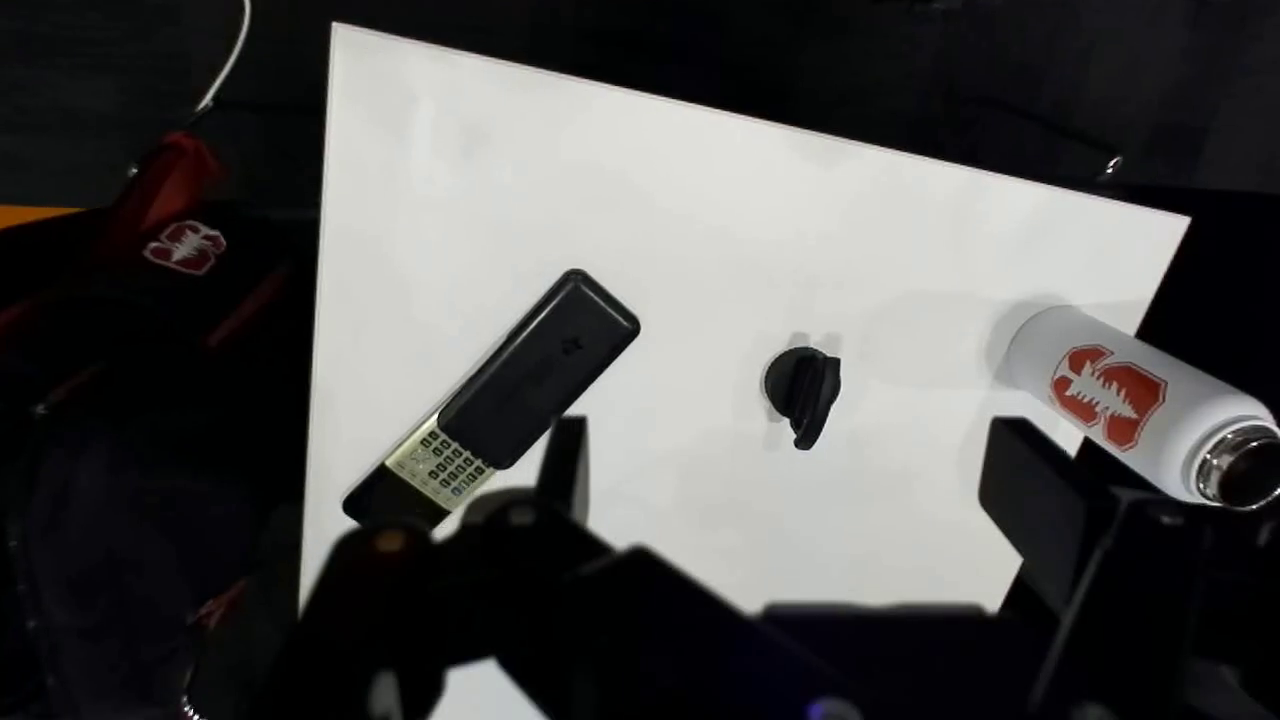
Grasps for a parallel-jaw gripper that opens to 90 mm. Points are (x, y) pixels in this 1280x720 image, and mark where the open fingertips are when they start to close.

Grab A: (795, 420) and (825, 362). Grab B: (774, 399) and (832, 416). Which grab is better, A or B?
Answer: B

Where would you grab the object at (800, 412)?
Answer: [[769, 413], [831, 421]]

